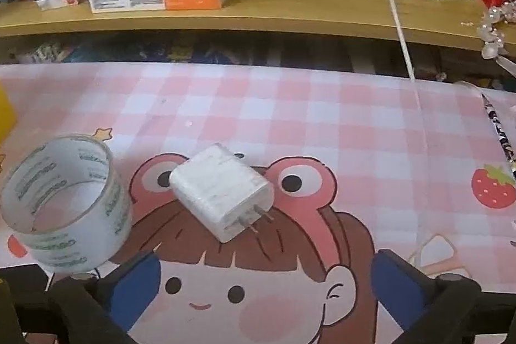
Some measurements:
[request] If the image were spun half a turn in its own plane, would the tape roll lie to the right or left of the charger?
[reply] Right.
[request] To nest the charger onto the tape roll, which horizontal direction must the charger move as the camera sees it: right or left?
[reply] Left.
